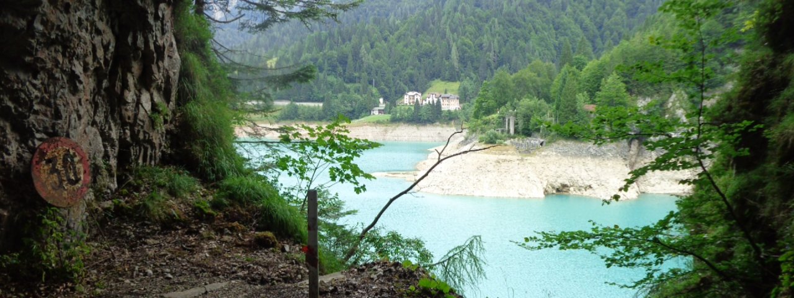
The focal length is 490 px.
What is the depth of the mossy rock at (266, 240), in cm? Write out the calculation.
Edges: (252, 241), (278, 241)
Real size ≈ 24.5 cm
Size in the image = 278 - 252 = 26 px
Depth = focal length × real size / size in the image = 490 × 24.5 / 26 = 461.7 cm
